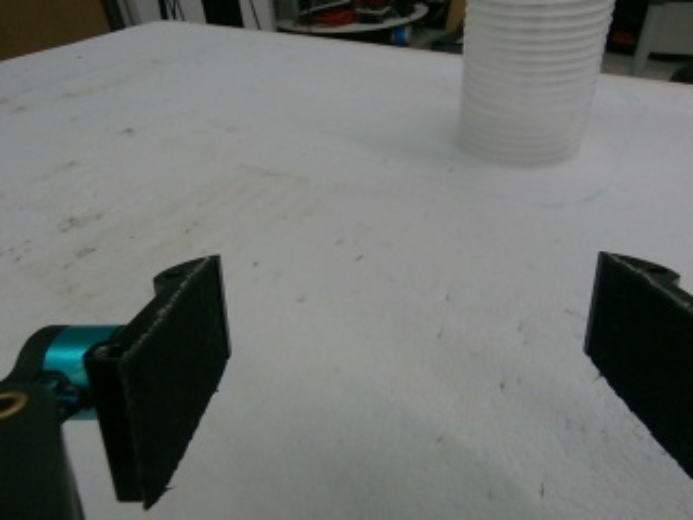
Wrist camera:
Q: Given pixel column 79, row 24 and pixel column 672, row 40, return the one farther from the camera.
A: pixel column 79, row 24
Q: Pixel column 11, row 232 is how far from the camera?
A: roughly 23.7 centimetres
Q: What's the depth of pixel column 189, row 488 in this frame?
A: roughly 12.8 centimetres
Q: Give me the direct distance from pixel column 118, row 440 to pixel column 189, row 488.
A: roughly 7.2 centimetres
Q: If you stretched a string from pixel column 672, row 40 straight to pixel column 691, row 74, how long would it be?
A: roughly 68.1 centimetres
Q: Report the point-to-point distance between pixel column 397, row 334 and pixel column 11, row 232.
A: roughly 20.3 centimetres
Q: what is distance of pixel column 691, row 74 to the camera
A: roughly 90.9 centimetres
Q: Compared with pixel column 397, row 334, is pixel column 118, row 440 closer to the camera? (Y/N)
A: Y
